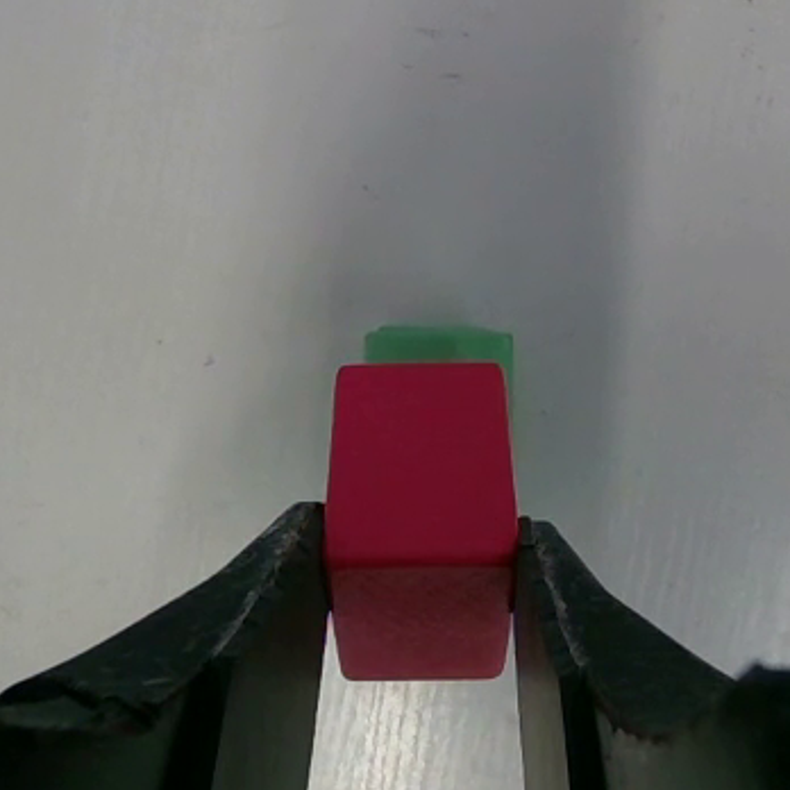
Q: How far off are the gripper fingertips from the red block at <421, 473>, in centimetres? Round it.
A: 1 centimetre.
